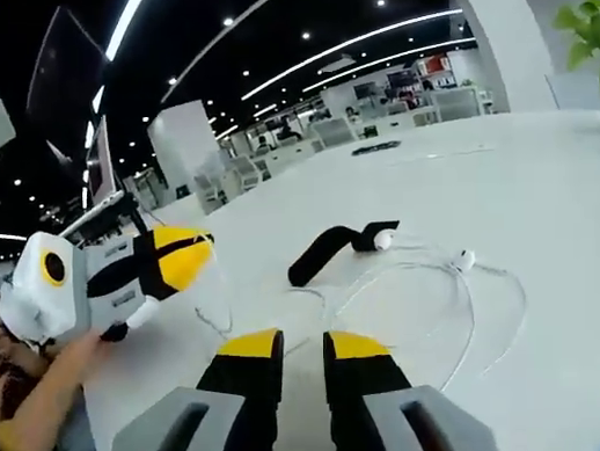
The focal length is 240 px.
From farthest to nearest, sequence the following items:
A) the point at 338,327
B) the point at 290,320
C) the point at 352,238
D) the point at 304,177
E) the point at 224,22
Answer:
the point at 224,22 > the point at 304,177 > the point at 352,238 > the point at 290,320 > the point at 338,327

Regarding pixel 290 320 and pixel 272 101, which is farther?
pixel 272 101

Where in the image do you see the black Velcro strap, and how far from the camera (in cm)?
(328, 253), 18.6 cm

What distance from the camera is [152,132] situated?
4.316 meters

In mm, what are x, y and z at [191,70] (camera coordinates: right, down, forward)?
(-1875, -2680, 3309)

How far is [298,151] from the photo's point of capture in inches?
111.77

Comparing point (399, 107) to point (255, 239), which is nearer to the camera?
point (255, 239)

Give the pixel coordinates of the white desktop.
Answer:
[560,205]

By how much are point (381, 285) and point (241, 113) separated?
5.615 metres

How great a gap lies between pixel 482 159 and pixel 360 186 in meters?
0.214

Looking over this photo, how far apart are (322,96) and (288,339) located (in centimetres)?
560.7

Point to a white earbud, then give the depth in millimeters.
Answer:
[383,238], 194 millimeters

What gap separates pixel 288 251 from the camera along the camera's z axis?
0.878 ft

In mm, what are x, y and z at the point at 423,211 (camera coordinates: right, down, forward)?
(127, -15, 231)

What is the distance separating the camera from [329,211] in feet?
1.098

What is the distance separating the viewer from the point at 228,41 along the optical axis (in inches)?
115.16

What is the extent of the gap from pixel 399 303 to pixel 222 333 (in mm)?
132

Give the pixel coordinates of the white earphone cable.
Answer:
(474, 327)

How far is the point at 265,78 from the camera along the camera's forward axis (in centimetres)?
464.3

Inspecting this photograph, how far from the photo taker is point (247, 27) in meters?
2.713

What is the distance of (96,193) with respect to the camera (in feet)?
2.134
